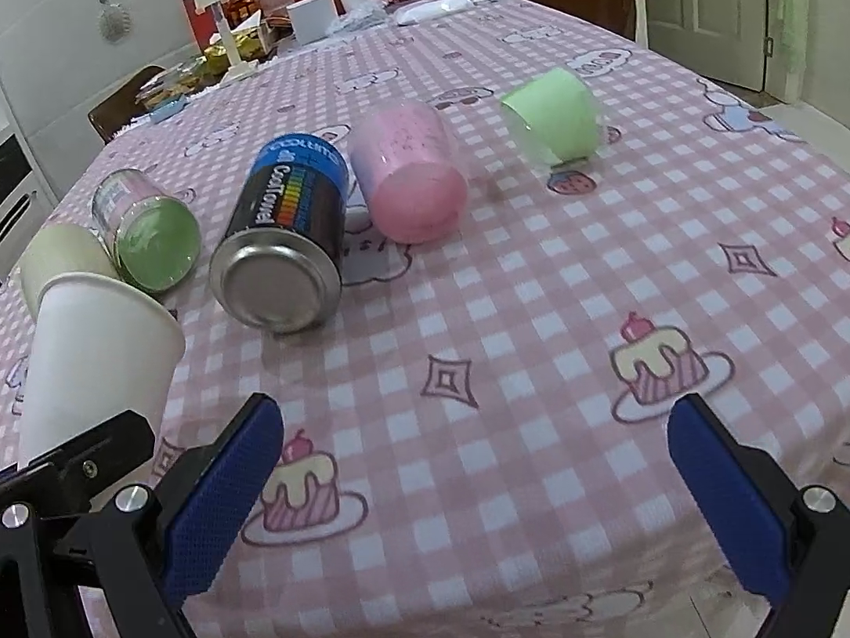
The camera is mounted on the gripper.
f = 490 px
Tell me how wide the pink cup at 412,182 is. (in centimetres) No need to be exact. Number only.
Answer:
5
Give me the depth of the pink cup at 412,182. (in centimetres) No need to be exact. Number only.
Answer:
24
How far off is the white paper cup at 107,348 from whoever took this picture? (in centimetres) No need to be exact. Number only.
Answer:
14
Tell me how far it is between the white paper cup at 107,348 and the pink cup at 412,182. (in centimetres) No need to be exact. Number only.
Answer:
16
